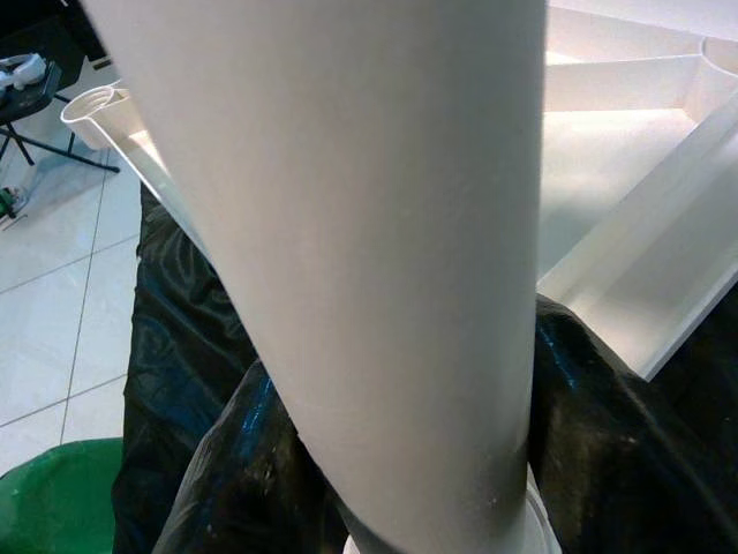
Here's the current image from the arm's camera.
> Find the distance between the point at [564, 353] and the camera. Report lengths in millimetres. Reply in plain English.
The estimated depth of the point at [564, 353] from the camera is 64 mm.
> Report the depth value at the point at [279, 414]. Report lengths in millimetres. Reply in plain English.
From the lens, the point at [279, 414] is about 62 mm away.
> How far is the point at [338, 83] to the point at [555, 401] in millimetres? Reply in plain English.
The straight-line distance between the point at [338, 83] and the point at [555, 401] is 47 mm.
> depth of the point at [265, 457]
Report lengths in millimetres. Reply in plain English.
The depth of the point at [265, 457] is 58 mm.
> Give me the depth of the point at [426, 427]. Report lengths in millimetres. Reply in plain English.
The image puts the point at [426, 427] at a depth of 54 mm.
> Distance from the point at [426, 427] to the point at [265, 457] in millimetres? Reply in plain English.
The point at [265, 457] and the point at [426, 427] are 21 mm apart.
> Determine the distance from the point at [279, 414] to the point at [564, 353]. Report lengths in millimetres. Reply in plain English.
The direct distance between the point at [279, 414] and the point at [564, 353] works out to 39 mm.
